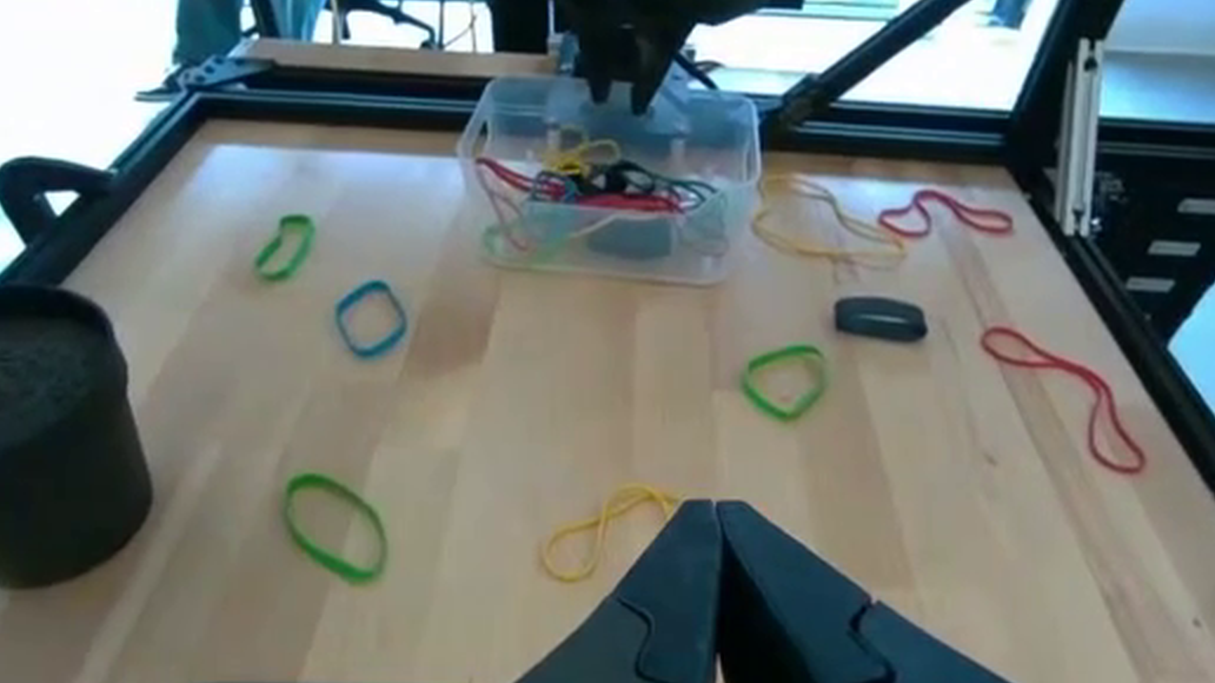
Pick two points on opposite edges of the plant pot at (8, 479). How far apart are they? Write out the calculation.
Actual span ≈ 13.6 cm
Edges: (8, 286), (8, 585)
Apparent span = 585 − 286 = 299 px
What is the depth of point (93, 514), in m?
0.337
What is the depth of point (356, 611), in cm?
35.0
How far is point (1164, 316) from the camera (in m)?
0.765
